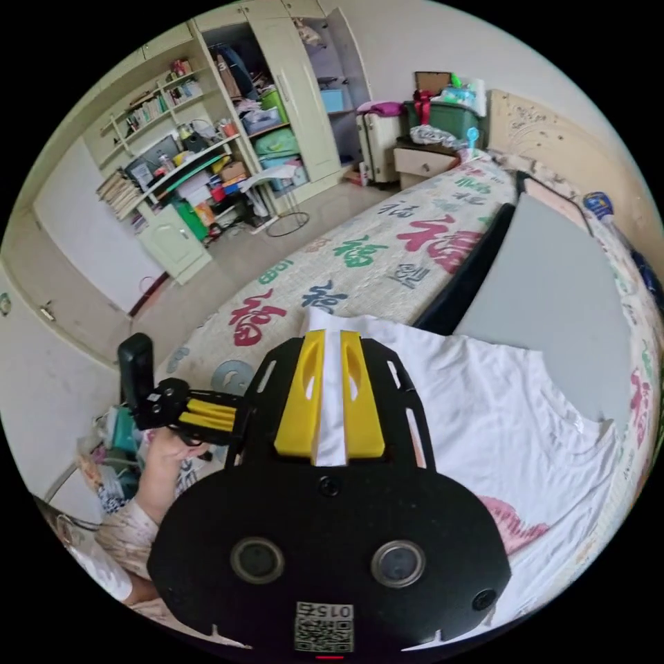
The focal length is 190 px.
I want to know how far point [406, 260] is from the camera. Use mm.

437 mm

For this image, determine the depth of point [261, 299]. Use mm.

476 mm

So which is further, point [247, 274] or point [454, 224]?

Point [247, 274]

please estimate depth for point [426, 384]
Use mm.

262 mm

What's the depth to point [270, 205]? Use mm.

2024 mm

